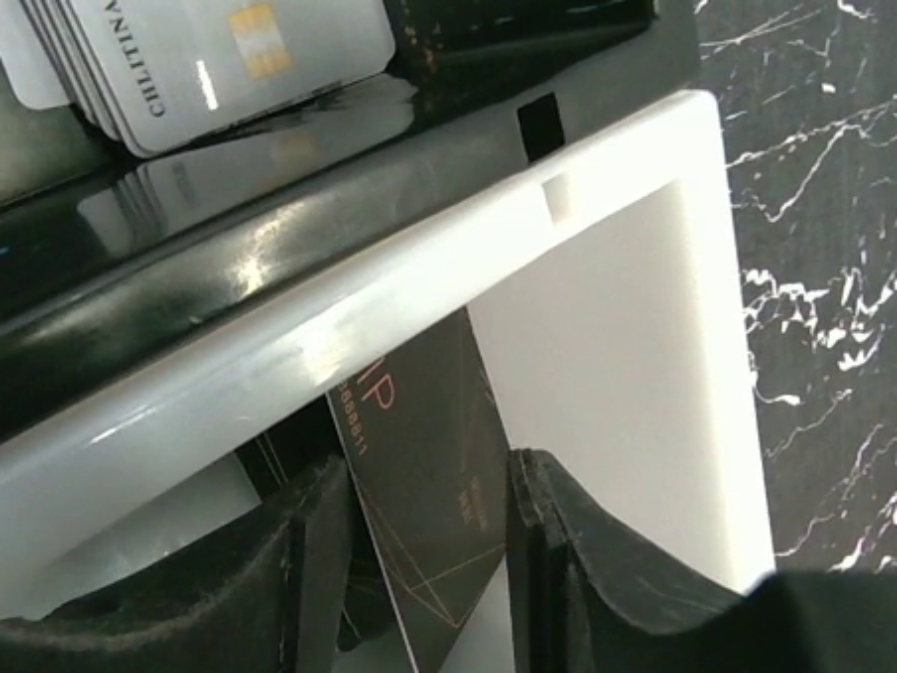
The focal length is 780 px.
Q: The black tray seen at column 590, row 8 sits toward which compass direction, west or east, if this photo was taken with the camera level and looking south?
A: West.
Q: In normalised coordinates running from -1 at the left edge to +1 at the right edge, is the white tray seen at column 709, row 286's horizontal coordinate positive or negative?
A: Positive.
